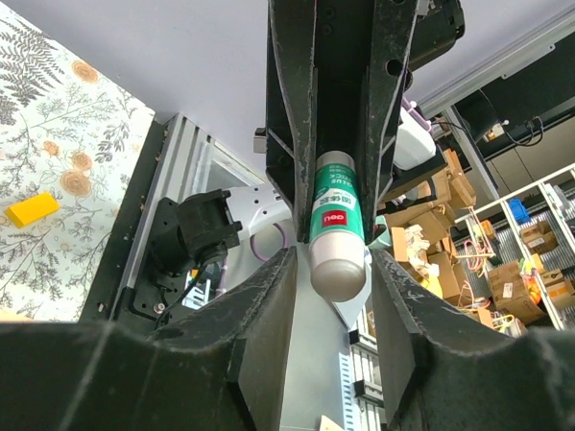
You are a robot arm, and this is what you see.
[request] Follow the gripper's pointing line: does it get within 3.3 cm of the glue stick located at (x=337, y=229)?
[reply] Yes
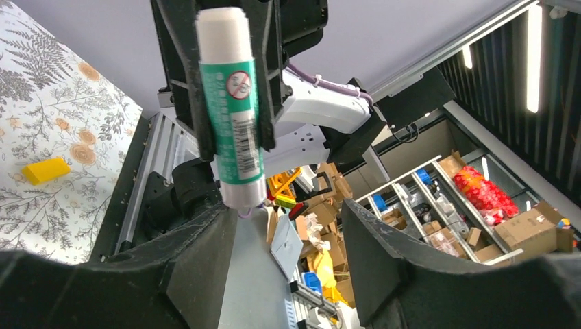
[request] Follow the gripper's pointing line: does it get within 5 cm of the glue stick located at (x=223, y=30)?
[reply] No
